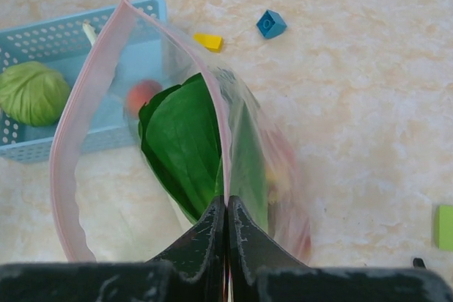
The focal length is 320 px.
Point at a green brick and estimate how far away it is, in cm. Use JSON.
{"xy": [448, 221], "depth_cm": 38.6}
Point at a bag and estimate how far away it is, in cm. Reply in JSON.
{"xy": [248, 152], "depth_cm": 17.0}
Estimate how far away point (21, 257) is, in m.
0.466
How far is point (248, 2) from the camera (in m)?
0.555
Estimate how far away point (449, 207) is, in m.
0.390
